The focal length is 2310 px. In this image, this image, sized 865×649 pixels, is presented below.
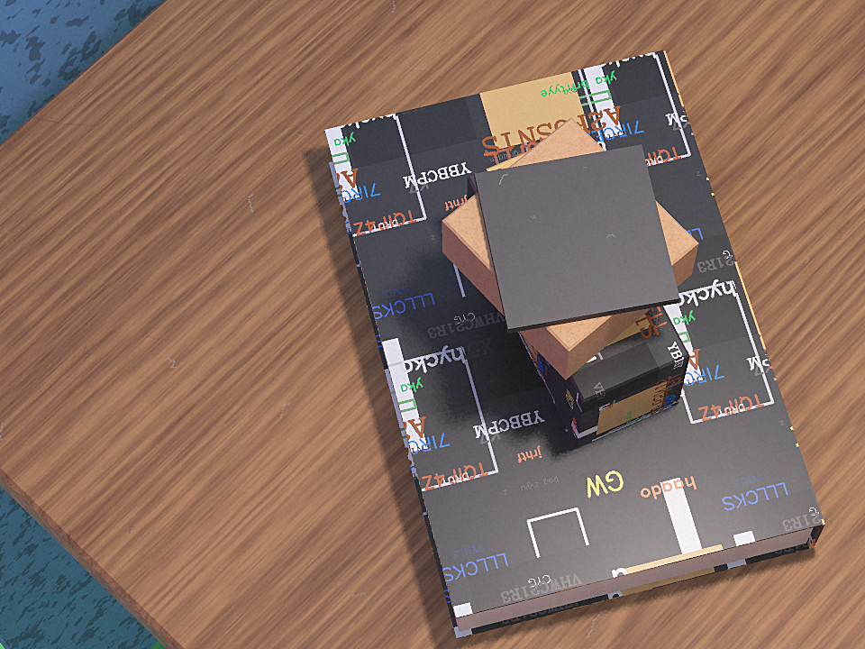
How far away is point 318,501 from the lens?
0.84 metres

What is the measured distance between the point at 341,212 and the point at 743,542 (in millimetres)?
203

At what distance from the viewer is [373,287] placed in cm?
84.4

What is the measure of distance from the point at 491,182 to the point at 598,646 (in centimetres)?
17.4

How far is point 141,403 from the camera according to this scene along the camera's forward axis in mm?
859

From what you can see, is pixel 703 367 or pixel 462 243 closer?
pixel 462 243

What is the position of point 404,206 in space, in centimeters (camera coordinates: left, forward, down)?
(1.0, 85.6, -4.4)

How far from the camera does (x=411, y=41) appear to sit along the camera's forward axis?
0.92 m

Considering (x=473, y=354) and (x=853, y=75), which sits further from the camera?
(x=853, y=75)

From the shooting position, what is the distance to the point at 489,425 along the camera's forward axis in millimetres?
823

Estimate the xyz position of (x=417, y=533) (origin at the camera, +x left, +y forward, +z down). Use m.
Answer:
(0.005, 0.838, 0.076)

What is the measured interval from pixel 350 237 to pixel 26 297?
0.12 m

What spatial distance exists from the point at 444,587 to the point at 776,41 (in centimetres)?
25.8

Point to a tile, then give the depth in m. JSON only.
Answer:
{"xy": [576, 239], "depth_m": 0.764}

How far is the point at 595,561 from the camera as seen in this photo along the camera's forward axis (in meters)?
0.80

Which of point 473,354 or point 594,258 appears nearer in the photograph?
point 594,258

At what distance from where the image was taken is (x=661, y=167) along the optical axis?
0.86 metres

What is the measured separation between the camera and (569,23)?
0.92m
